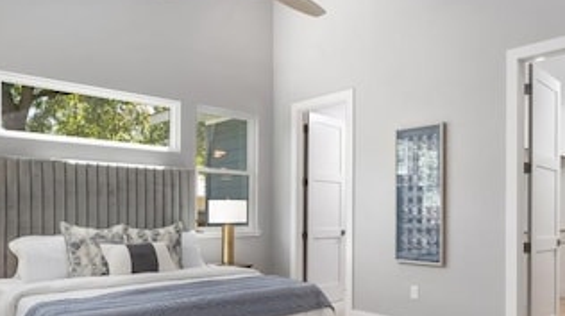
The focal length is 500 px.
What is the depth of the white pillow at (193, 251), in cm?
467.2
